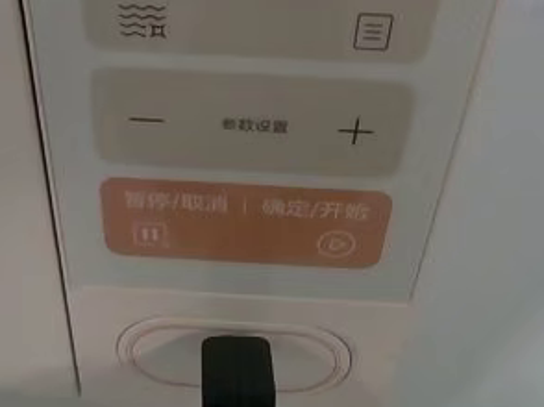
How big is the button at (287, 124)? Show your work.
True size ≈ 5.7 cm
Edges: (95, 115), (405, 131)
Size in pixels = √((405 - 95)² + (131 - 115)²) = 310 px
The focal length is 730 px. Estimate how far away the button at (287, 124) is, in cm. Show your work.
Distance from the camera = focal length × true size / size in pixels = 730 × 5.7 / 310 = 13.4 cm
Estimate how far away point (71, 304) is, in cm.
17.0
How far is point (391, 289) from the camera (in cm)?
16.0
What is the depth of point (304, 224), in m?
0.149
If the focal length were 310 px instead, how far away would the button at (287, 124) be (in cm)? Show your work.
Distance from the camera = focal length × true size / size in pixels = 310 × 5.7 / 310 = 5.7 cm
